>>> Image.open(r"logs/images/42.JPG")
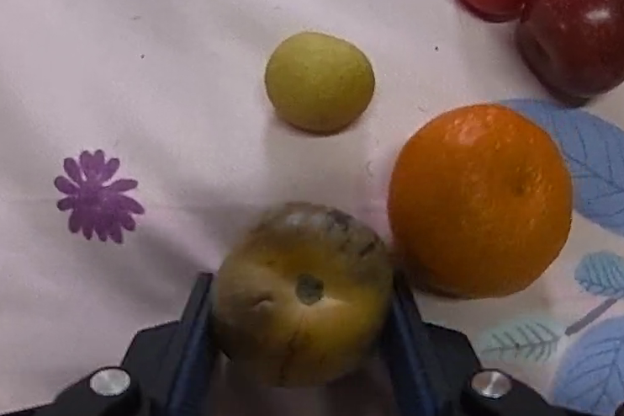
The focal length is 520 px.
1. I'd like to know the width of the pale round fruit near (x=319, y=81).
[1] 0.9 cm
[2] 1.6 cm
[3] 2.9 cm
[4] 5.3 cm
3
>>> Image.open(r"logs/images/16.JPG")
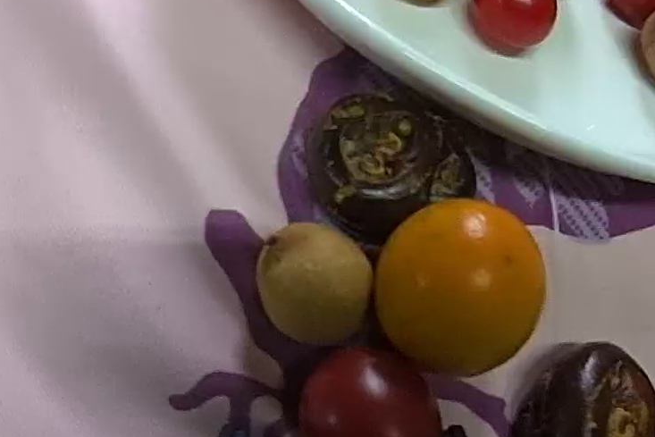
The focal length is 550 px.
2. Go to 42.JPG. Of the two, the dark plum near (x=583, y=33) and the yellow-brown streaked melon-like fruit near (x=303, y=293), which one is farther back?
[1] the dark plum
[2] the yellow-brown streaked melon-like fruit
1
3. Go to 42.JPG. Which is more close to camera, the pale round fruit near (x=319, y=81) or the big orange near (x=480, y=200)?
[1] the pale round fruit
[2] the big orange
2
